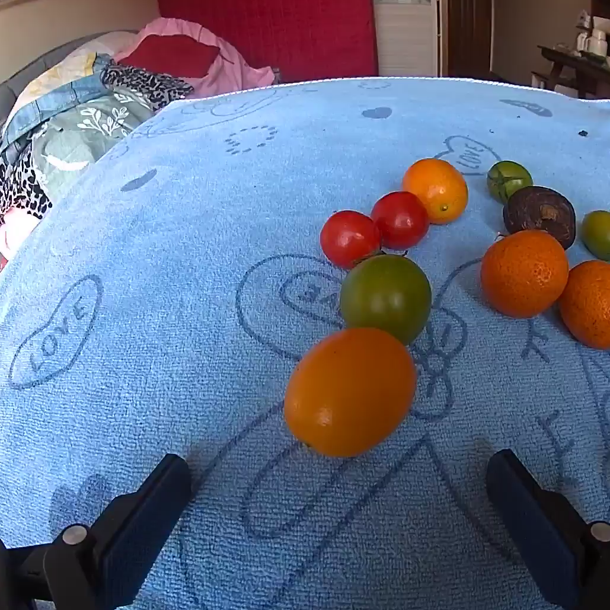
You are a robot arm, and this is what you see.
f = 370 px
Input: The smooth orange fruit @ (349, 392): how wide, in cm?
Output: Approximately 3.4 centimeters.
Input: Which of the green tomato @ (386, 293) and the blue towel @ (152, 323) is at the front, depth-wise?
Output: The green tomato.
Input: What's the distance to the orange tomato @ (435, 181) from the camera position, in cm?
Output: Approximately 16.8 centimeters.
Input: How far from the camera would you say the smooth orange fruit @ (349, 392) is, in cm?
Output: Approximately 9.7 centimeters.
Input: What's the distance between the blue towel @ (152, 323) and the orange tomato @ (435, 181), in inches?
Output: Approximately 6.1 inches.
